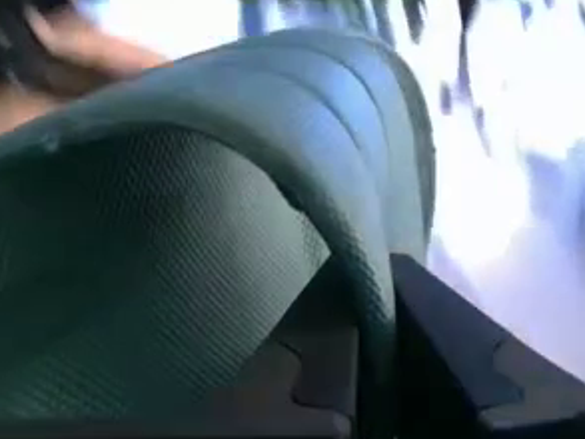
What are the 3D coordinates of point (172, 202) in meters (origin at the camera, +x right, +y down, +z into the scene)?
(-0.023, -0.003, 0.124)

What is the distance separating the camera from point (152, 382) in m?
0.122

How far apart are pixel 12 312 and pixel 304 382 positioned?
6.9 cm

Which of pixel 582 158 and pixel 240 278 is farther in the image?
pixel 582 158

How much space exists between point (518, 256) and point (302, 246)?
2.984m

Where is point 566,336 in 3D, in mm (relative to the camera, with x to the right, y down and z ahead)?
(1158, 491, 2737)

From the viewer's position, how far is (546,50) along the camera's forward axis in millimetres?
3222

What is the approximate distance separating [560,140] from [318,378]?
11.882 ft

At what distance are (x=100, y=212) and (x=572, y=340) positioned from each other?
2.929 m

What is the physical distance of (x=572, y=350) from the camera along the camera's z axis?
2.692 meters

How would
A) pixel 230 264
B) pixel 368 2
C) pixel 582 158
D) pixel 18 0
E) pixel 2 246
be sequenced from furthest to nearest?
1. pixel 582 158
2. pixel 18 0
3. pixel 368 2
4. pixel 230 264
5. pixel 2 246

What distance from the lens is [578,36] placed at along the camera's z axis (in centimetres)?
316.2

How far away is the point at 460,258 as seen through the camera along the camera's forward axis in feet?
8.806

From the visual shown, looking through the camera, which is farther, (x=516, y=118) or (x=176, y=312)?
(x=516, y=118)

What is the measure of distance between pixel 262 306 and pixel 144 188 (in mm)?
34

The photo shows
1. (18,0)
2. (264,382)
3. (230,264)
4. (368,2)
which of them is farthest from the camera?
(18,0)

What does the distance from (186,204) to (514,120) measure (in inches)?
138.89

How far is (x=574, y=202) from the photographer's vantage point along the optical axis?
133.63 inches

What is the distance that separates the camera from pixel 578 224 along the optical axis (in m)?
3.384

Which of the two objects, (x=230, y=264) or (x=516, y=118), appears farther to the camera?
(x=516, y=118)

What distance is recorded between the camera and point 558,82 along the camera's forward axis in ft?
10.723

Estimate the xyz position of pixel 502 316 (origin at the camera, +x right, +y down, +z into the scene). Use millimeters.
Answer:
(838, 383, 2592)

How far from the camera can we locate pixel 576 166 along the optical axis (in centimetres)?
336.8
